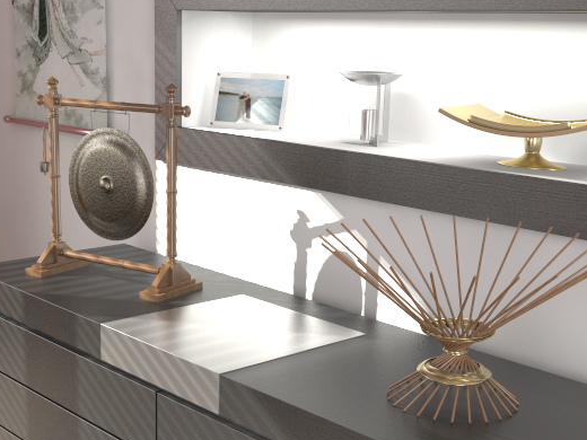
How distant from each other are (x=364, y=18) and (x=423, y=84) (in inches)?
10.0

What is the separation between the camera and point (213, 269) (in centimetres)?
272

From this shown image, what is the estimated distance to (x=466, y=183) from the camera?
6.74 ft

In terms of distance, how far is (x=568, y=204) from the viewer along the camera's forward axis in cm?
189

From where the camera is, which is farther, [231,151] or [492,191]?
[231,151]

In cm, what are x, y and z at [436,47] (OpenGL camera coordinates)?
(34, 41, -241)

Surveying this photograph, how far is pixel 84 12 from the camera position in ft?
9.89

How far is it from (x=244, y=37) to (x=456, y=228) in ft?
3.41

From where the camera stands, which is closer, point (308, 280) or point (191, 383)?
point (191, 383)

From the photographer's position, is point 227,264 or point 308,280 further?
point 227,264

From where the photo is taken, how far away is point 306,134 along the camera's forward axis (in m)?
2.62

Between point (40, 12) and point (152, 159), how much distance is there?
71 centimetres

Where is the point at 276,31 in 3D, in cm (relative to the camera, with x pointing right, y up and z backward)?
(-5, 52, -281)

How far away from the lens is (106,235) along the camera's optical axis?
247 cm

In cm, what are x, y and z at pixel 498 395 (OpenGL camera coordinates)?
(36, -31, -178)

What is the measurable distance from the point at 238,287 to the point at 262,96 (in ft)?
1.79

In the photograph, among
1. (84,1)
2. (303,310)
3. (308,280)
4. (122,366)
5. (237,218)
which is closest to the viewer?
(122,366)

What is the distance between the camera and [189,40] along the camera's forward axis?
8.95 feet

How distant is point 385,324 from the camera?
2186 mm

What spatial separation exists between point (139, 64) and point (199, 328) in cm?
105

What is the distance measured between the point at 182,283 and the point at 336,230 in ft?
1.29

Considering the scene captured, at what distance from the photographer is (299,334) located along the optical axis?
2.09m

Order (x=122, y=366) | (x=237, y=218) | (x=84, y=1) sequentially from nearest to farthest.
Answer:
(x=122, y=366) < (x=237, y=218) < (x=84, y=1)
